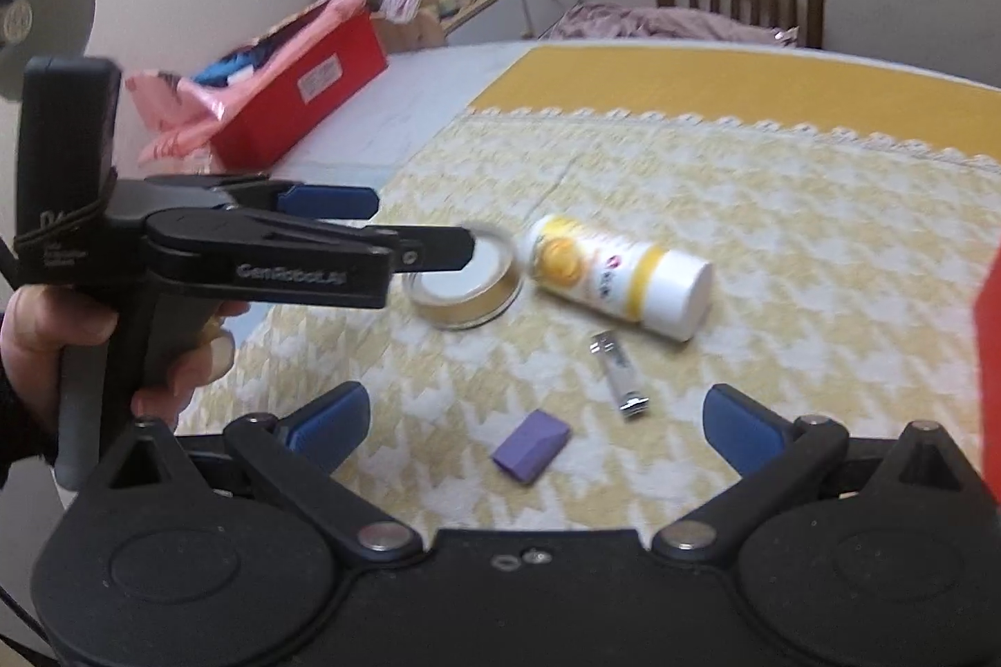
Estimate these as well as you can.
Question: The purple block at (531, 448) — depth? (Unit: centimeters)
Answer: 23.5 cm

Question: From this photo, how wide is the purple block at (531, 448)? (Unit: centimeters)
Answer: 2.3 cm

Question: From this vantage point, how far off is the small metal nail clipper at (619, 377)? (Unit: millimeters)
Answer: 264 mm

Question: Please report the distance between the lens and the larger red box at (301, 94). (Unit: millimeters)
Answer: 619 mm

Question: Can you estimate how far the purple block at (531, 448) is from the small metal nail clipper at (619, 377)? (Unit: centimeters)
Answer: 6.1 cm

